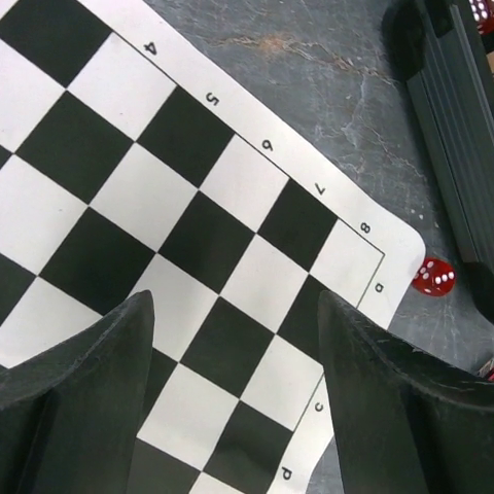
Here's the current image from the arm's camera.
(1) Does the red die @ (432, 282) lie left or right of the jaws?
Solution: right
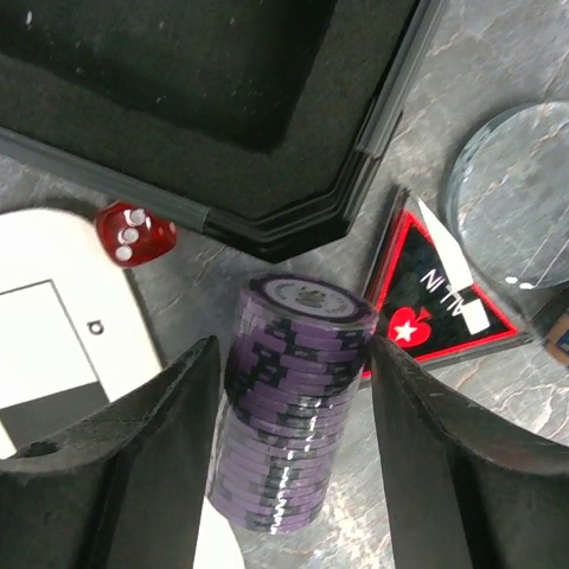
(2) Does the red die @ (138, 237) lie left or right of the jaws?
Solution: left
